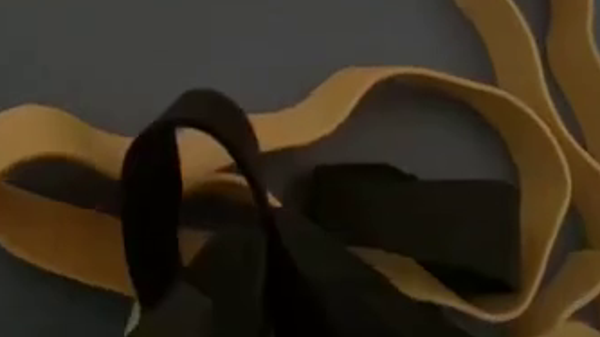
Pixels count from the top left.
**How far back from the lens is pixel (116, 325)? Answer in cm.**
Depth: 11.9 cm.

**Give me the range from the camera to pixel (341, 283). Answer in cm.**
I'd say 7.6 cm.

**How far does the camera sit from pixel (294, 181)? Answer in cm.**
Depth: 14.5 cm.

**How far does the camera sit from pixel (386, 83)? Answer in cm.**
16.8 cm or so.

**How far is pixel (294, 181) away from pixel (116, 325)? Answer in cm.**
About 5.4 cm.

**Need depth of pixel (163, 92) from the camera. Answer in cm.**
Estimated at 13.5 cm.

